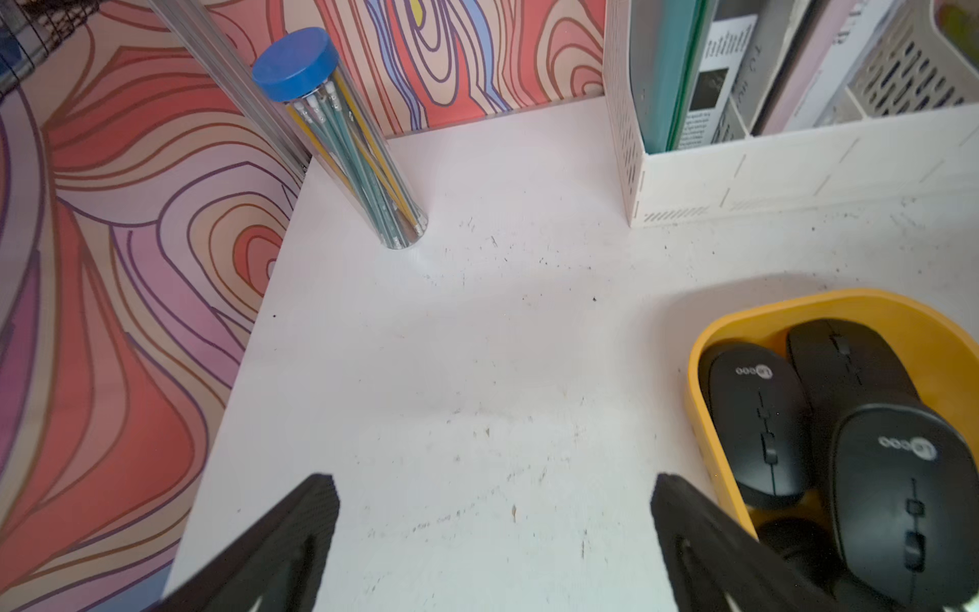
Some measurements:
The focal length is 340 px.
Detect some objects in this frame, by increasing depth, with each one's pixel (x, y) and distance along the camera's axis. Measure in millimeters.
1. black computer mouse: [804, 544], 212 mm
2. pink book: [829, 26], 219 mm
3. black computer mouse: [758, 409], 221 mm
4. teal book: [666, 38], 228 mm
5. black computer mouse: [828, 356], 234 mm
6. clear tube with blue lid: [303, 71], 256 mm
7. white plastic basket: [893, 157], 279 mm

